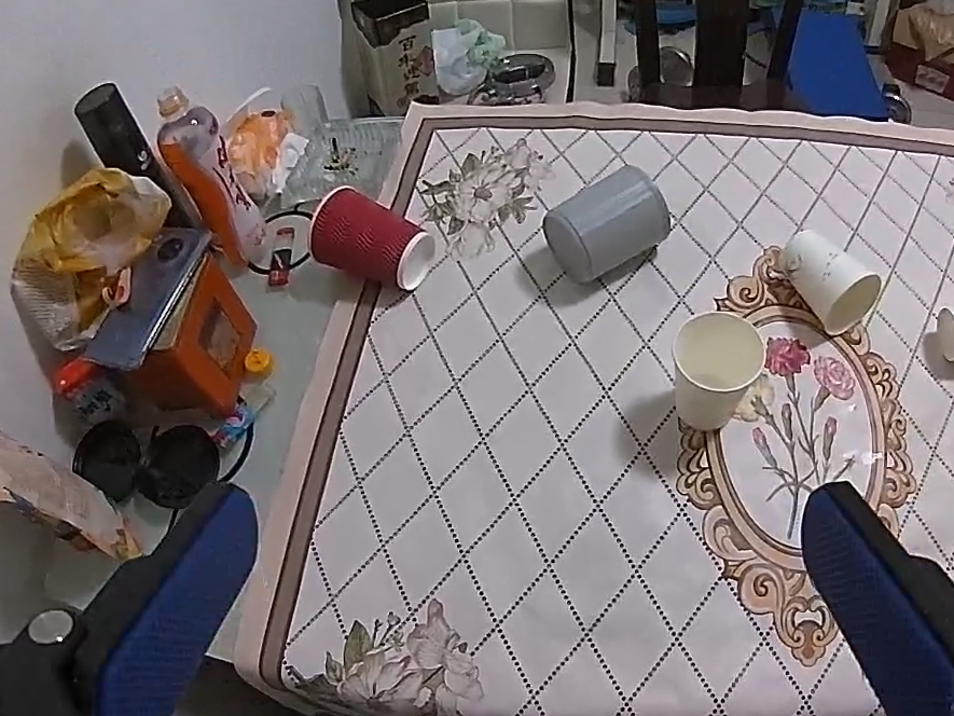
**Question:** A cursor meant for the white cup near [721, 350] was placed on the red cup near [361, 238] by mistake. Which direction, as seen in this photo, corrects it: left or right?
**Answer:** right

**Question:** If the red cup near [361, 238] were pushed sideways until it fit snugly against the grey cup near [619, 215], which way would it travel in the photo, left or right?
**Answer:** right

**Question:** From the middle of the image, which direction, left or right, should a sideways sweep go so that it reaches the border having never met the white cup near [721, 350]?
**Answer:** left

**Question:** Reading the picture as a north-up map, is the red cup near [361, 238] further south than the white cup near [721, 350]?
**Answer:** no

